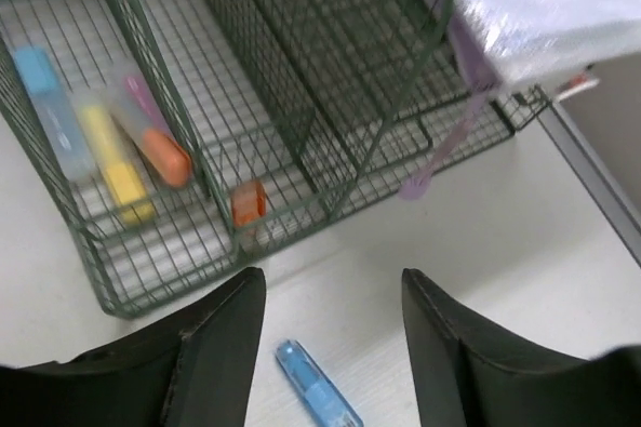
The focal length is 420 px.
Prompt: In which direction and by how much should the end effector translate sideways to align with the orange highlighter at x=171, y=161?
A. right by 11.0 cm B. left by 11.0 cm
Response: B

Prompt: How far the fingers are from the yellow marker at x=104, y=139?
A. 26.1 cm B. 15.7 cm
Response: A

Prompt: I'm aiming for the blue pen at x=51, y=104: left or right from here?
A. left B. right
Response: A

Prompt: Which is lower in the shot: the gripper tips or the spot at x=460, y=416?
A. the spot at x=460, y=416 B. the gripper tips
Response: A

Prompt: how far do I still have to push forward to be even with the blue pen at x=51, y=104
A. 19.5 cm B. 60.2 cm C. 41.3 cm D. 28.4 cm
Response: A

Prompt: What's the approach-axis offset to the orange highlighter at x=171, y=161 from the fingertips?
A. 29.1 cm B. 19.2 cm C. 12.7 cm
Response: C

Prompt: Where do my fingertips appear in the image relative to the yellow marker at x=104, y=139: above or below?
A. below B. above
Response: A

